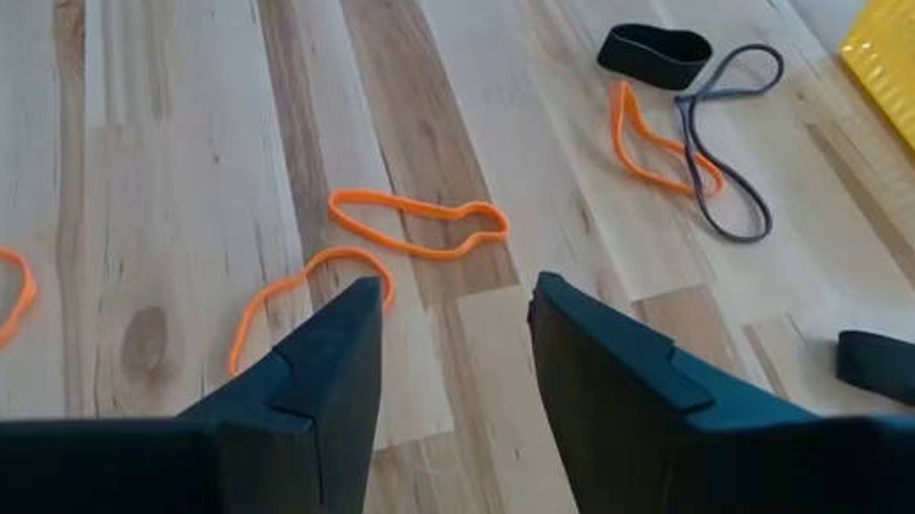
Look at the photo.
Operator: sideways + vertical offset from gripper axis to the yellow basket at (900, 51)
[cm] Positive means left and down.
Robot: -23.6, -2.6
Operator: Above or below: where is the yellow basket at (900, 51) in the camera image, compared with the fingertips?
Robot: above
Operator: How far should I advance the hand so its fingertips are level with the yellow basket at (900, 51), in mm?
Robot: 199
